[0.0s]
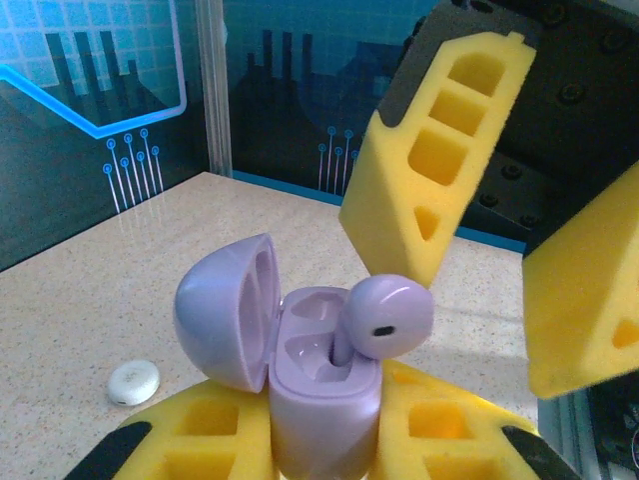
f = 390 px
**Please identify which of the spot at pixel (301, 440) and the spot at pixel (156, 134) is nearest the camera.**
the spot at pixel (301, 440)

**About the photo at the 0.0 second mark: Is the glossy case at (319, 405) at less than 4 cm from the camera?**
no

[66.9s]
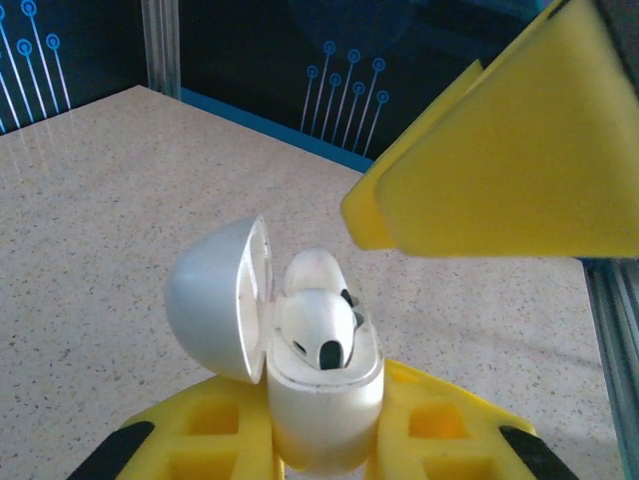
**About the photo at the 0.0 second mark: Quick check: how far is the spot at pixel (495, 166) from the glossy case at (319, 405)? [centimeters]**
about 10.5 cm

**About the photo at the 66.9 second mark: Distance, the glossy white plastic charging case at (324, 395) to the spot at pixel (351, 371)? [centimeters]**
about 0.6 cm

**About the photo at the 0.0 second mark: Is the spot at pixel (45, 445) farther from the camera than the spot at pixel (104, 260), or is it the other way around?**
the spot at pixel (104, 260)

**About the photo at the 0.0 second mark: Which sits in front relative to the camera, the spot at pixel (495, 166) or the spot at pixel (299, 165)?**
the spot at pixel (495, 166)

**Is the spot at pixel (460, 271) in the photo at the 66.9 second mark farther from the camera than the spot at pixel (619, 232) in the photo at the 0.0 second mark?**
yes

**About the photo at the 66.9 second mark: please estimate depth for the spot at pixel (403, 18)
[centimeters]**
about 48.3 cm

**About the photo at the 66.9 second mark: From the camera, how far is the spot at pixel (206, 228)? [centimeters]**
about 40.9 cm

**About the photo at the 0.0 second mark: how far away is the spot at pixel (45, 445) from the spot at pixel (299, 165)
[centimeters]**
about 64.7 cm

